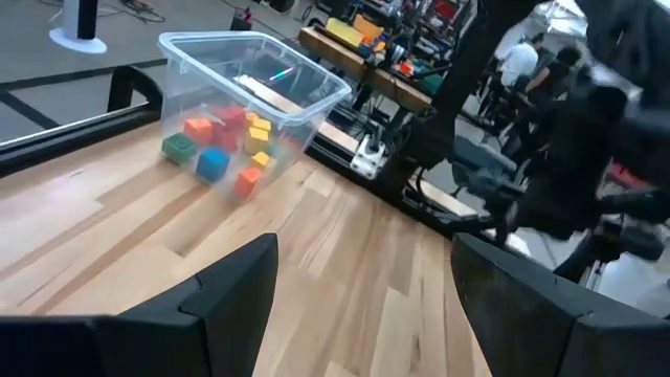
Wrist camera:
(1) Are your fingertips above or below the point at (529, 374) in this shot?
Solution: In the shot, the fingertips are above the point at (529, 374).
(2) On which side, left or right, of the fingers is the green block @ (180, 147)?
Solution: From what I can see, left.
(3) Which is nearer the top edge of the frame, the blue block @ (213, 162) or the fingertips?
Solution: The blue block @ (213, 162) is nearer the top of the frame than the fingertips.
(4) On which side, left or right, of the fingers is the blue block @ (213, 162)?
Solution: From what I can see, left.
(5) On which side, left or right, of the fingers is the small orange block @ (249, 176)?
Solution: From what I can see, left.
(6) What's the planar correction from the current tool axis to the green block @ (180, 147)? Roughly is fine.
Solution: It's 21 cm left and 4 cm down in the gripper's frame.
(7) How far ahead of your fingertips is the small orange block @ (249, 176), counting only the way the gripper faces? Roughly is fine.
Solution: 31 cm in the pointing direction.
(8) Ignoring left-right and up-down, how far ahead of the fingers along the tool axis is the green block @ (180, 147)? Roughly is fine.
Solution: Approx. 33 cm.
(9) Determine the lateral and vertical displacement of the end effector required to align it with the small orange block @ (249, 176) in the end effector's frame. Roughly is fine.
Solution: Move 12 cm left and 7 cm down.
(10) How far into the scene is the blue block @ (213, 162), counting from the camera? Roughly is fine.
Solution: Estimated at 43 cm.
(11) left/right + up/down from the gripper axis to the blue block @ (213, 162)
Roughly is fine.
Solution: To center the blue block @ (213, 162) on the tool axis, the gripper moves 17 cm left and 6 cm down.
